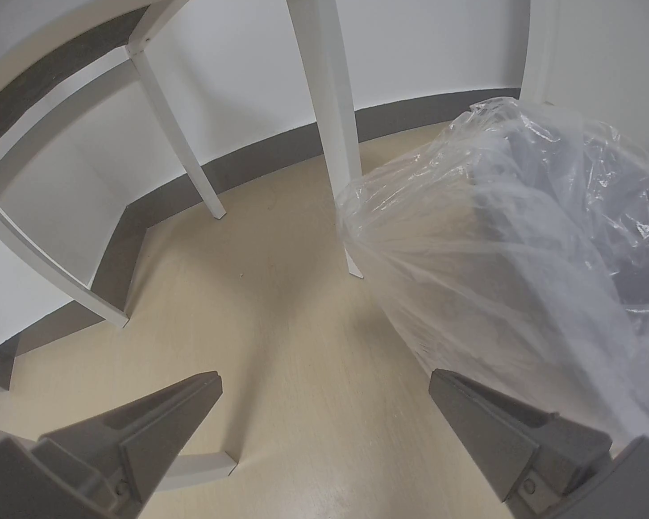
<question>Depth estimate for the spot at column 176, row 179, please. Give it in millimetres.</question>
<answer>515</answer>
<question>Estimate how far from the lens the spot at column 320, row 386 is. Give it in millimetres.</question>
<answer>268</answer>
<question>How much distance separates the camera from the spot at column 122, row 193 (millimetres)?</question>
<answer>480</answer>
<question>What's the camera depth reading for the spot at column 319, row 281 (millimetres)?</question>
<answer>362</answer>
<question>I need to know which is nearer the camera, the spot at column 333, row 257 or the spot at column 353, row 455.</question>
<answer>spot at column 353, row 455</answer>
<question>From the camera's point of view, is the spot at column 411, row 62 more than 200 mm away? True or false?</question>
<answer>True</answer>
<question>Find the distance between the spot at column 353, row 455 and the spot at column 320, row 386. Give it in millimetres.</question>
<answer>93</answer>
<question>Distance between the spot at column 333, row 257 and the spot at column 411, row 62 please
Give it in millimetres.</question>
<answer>560</answer>
